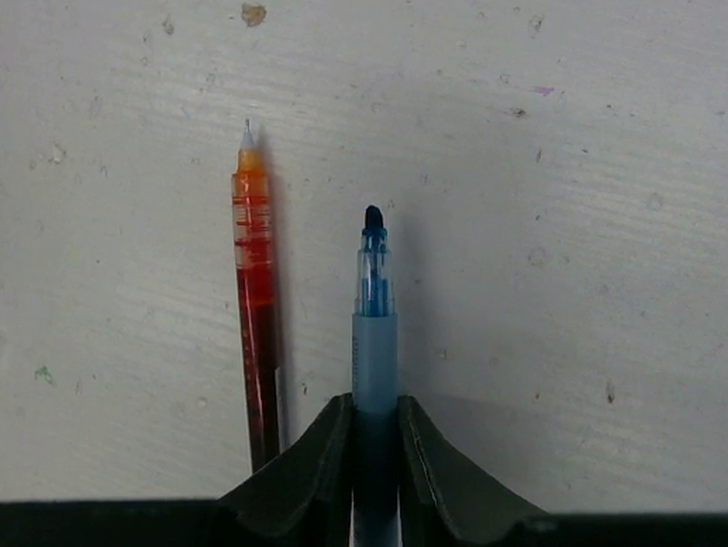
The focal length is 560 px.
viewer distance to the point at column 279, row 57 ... 14.3cm
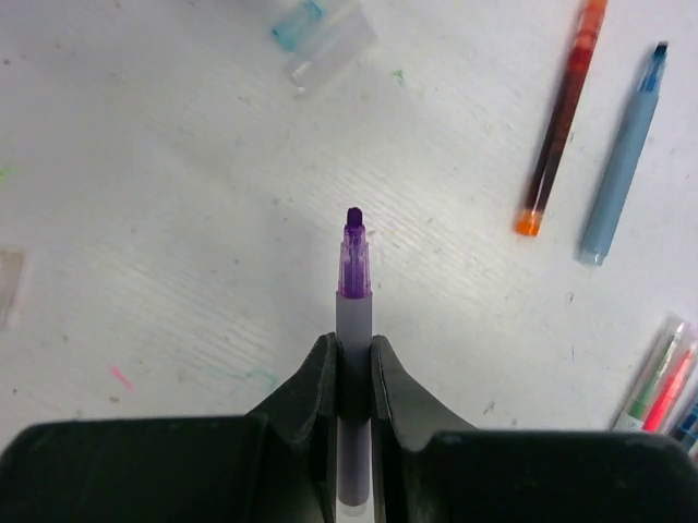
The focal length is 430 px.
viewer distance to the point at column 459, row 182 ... 19.2cm
